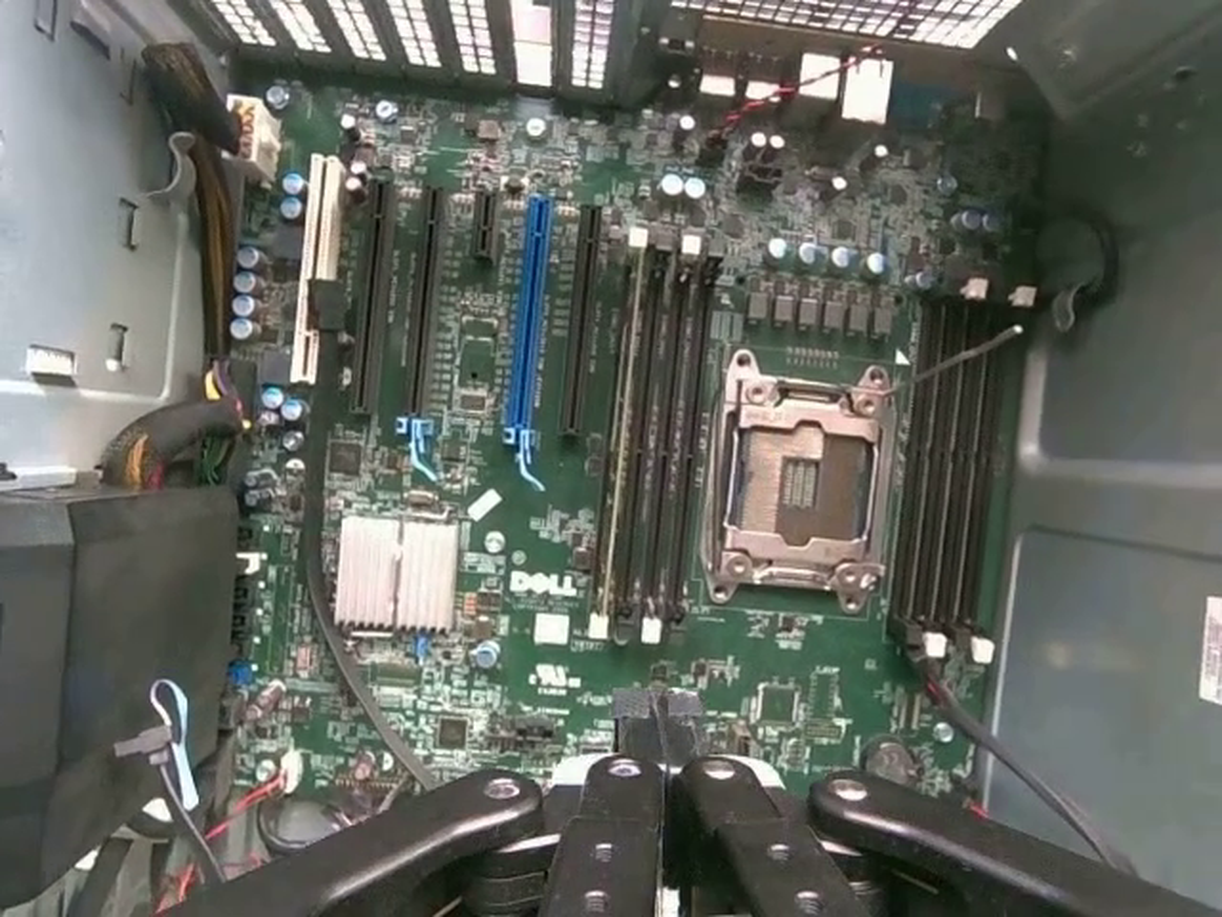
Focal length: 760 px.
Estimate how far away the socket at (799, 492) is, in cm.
30.5
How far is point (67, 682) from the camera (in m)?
0.18
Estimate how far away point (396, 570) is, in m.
0.29
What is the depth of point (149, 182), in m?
0.24
